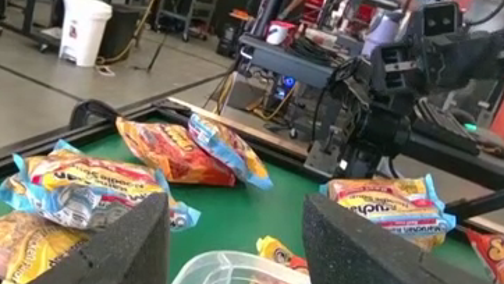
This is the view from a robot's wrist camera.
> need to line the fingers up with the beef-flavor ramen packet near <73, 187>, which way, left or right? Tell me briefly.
Easy: left.
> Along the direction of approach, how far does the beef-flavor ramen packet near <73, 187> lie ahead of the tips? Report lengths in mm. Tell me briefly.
Around 238 mm forward.
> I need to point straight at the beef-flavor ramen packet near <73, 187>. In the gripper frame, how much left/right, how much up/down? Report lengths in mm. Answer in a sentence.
Shift 112 mm left and 113 mm down.
